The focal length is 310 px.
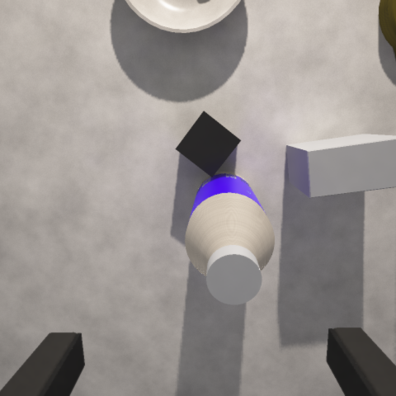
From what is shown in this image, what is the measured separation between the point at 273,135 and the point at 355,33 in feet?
0.406

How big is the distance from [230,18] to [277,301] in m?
0.316

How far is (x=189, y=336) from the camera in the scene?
0.392 meters

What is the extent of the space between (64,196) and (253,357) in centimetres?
30.3

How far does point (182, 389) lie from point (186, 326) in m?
0.093

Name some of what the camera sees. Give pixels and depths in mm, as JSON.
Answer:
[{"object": "block", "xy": [208, 143], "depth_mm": 292}, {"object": "box", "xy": [348, 164], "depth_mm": 256}, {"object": "bottle", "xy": [228, 231], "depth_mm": 192}]

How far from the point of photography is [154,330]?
39.2 centimetres

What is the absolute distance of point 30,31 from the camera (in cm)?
32.1

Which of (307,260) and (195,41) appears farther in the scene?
(307,260)

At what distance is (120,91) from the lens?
32.9 cm

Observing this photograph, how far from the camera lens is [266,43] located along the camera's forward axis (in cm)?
31.0

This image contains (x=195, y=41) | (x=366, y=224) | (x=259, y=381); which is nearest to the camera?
(x=195, y=41)

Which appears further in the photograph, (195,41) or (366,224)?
(366,224)

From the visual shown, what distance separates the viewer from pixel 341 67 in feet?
1.023

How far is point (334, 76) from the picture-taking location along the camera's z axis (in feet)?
1.030

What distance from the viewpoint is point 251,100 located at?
324mm

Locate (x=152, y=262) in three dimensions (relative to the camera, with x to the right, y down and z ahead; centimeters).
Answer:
(-5.4, 7.7, 37.2)

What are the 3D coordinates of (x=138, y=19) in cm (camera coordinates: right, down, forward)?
(-6.0, -17.9, 31.2)
